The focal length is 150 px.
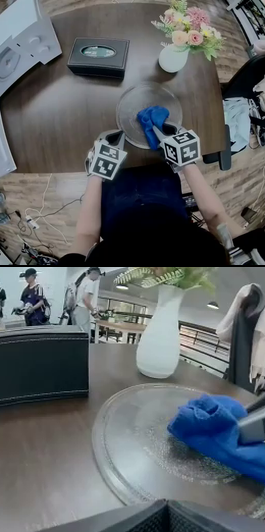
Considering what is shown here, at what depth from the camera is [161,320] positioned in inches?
12.53

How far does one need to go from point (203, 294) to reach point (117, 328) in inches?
152.30

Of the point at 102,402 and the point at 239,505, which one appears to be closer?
the point at 239,505

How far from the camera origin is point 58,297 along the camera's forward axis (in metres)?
3.707

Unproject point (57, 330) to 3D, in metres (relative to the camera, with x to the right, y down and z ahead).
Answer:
(-0.107, -0.098, 0.212)

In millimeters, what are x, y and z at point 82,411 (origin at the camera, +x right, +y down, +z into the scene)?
(-71, 15, 218)

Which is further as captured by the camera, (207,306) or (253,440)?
(207,306)

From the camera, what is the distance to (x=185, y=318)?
16.532 feet

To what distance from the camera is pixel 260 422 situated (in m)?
0.114

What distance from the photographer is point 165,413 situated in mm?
221

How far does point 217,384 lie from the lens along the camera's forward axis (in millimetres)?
414

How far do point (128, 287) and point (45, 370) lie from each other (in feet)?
19.492

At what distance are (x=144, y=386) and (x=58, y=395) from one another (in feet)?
0.473

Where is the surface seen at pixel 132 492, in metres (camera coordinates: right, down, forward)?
(-0.003, 0.077, 0.114)

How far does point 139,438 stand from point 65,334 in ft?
0.543

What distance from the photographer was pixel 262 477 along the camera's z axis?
0.103 m

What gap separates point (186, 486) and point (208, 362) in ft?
9.340

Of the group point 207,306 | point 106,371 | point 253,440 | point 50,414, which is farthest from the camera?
point 207,306

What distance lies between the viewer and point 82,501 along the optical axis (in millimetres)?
107

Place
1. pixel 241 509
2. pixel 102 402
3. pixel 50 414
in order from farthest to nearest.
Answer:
1. pixel 102 402
2. pixel 50 414
3. pixel 241 509

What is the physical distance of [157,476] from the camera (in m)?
0.129

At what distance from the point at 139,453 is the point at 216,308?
17.863ft

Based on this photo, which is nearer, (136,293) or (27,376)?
(27,376)
